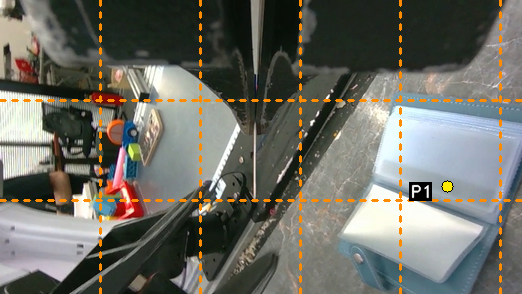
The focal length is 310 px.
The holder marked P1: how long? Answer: I'd put the holder marked P1 at 15.4 cm.
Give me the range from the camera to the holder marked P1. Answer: Maybe 23.0 cm.
